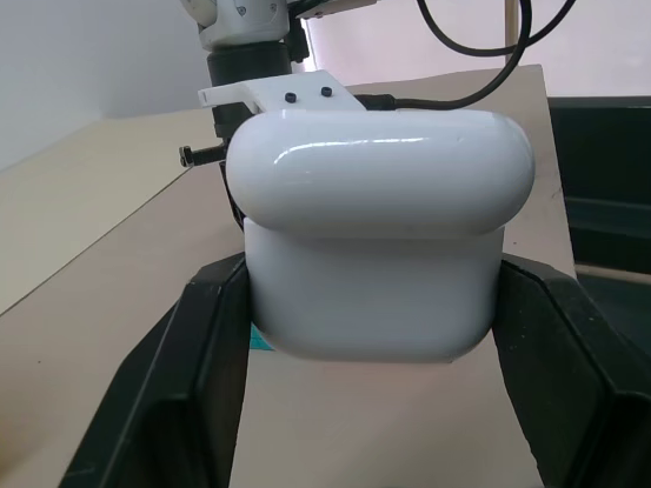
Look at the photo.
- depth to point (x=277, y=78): 215 mm.
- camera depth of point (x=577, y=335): 65 mm.
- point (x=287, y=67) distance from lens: 261 mm.
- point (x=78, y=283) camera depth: 355 mm.
